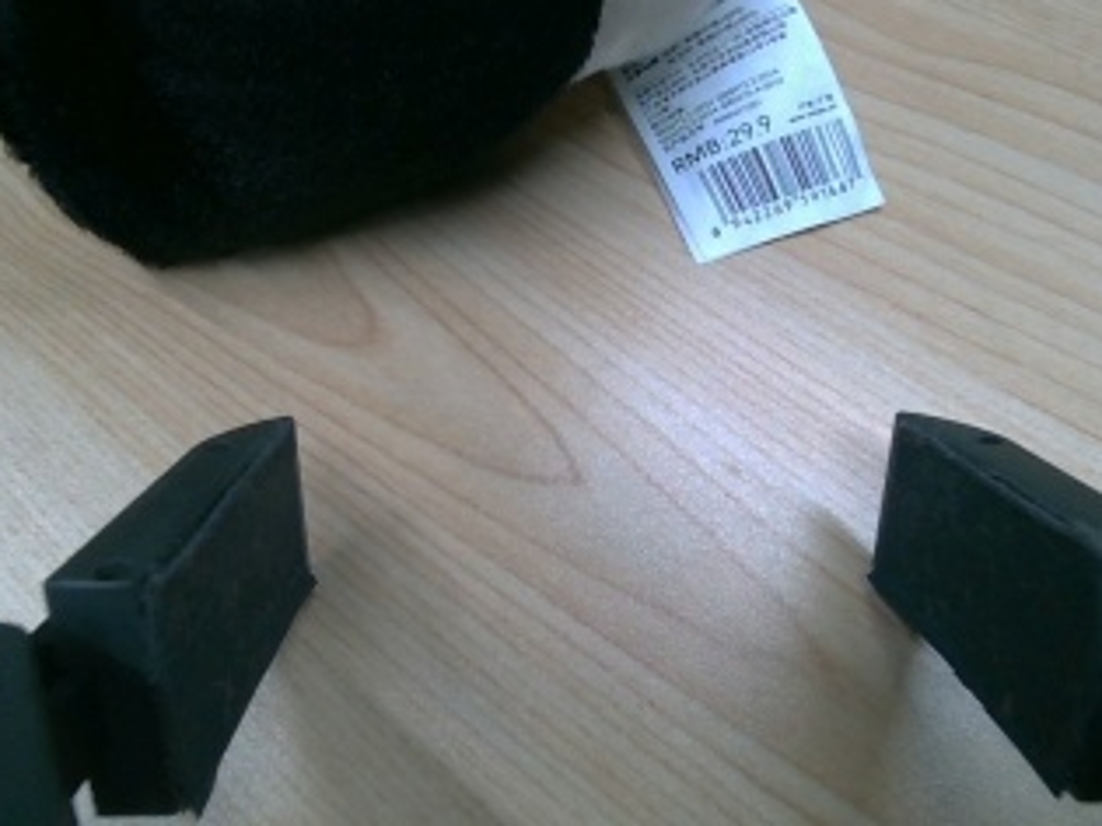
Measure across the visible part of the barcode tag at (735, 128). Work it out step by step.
Physical span ~ 3.3 cm
Opposite edges: (659, 164), (834, 83)
Apparent span = sqrt((834 - 659)**2 + (164 - 83)**2) = 193 px
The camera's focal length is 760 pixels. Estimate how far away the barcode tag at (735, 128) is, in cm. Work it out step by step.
Depth = focal length * physical span / apparent span = 760 * 3.3 / 193 = 13.0 cm
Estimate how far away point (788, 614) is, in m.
0.100
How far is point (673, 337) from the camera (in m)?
0.121
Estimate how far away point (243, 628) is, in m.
0.074
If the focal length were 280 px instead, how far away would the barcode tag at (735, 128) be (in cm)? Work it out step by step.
Depth = focal length * physical span / apparent span = 280 * 3.3 / 193 = 4.8 cm
